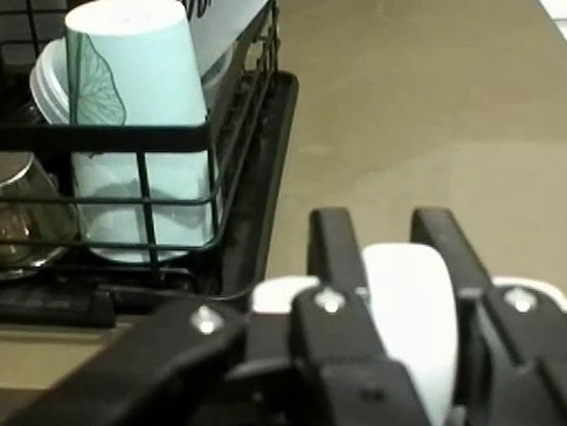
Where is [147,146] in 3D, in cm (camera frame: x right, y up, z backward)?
(-6.7, 3.3, -41.9)

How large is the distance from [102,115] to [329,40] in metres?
0.488

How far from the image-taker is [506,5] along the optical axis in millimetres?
952

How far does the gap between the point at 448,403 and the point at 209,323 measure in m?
0.043

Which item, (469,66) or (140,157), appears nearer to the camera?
(140,157)

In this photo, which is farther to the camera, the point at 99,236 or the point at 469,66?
the point at 469,66

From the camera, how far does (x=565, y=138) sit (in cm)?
67.0

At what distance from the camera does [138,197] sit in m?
0.469

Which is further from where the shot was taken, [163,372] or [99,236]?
[99,236]

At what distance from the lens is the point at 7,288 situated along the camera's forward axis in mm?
491

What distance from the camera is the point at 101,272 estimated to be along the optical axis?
19.30 inches

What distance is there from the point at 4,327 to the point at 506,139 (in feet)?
1.326

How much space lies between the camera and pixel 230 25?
516 mm

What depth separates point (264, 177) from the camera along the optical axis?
622mm

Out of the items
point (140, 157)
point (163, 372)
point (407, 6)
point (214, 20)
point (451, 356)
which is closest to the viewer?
point (163, 372)

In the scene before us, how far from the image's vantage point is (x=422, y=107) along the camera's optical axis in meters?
0.740

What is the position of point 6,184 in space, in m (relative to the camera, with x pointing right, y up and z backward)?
(-0.158, 0.016, -0.480)

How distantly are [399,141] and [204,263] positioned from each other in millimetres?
248

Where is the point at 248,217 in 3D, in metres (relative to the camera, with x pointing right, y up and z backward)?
(-0.024, -0.003, -0.572)

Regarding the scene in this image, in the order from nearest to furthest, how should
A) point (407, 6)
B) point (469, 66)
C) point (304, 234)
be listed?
point (304, 234)
point (469, 66)
point (407, 6)

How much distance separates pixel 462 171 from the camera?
63.1 cm

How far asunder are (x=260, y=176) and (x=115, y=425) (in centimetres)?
52.9

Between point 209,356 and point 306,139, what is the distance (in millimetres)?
587
